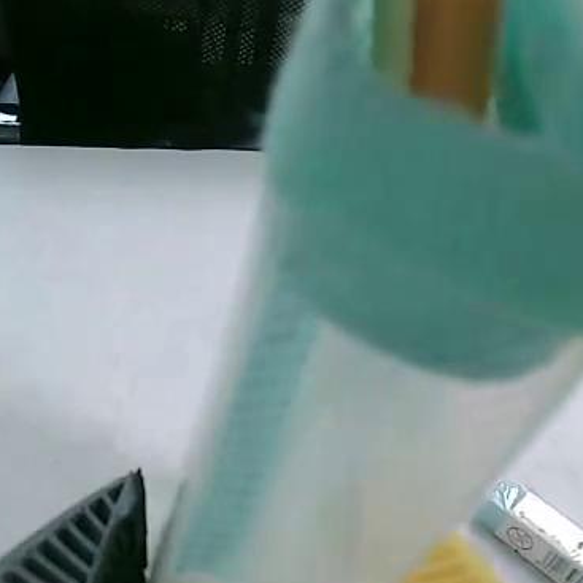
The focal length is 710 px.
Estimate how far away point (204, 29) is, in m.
0.540
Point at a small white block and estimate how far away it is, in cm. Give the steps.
Position in the image: (563, 555)
Edge pixels: (547, 577), (581, 530)
Apparent size = √((581 − 547)² + (577 − 530)²) = 58 px
Physical size ≈ 2.2 cm
Depth = focal length × physical size ÷ apparent size = 710 × 2.2 ÷ 58 = 26.9 cm
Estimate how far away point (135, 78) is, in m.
0.575
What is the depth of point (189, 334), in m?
0.340
